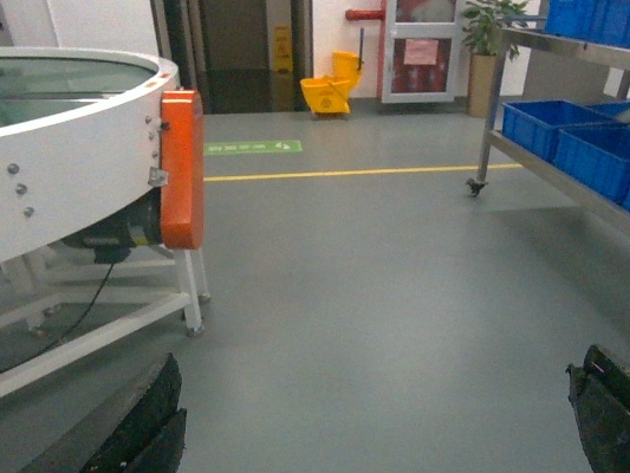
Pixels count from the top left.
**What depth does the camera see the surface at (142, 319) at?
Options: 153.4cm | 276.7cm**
153.4cm

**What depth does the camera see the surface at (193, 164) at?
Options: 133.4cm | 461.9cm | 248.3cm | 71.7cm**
133.4cm

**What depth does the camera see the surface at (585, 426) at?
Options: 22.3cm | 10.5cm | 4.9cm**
10.5cm

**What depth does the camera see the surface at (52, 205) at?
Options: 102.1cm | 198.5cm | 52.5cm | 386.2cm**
102.1cm

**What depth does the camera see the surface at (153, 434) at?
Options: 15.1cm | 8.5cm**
8.5cm

